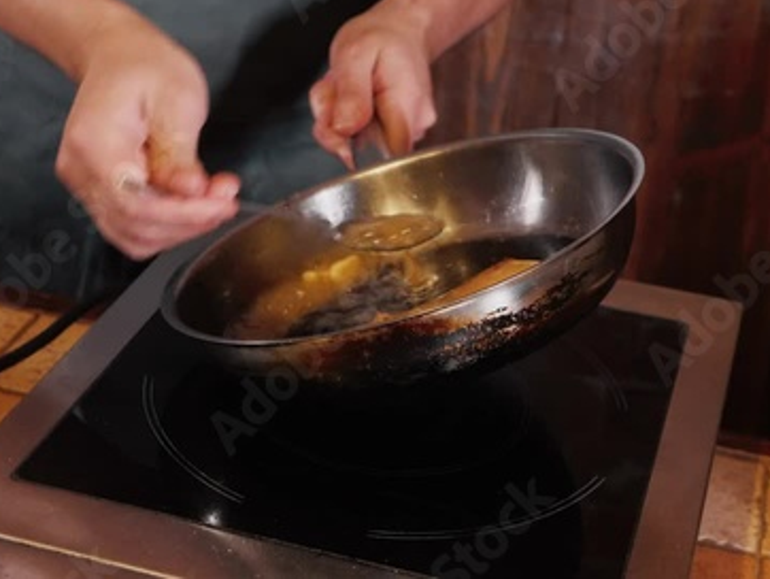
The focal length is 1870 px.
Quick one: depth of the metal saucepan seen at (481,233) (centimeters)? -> 99.0
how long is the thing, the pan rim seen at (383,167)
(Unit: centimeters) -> 24.8
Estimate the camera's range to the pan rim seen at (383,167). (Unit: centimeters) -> 98.8
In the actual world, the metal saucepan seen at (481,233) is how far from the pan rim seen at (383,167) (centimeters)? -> 6.3
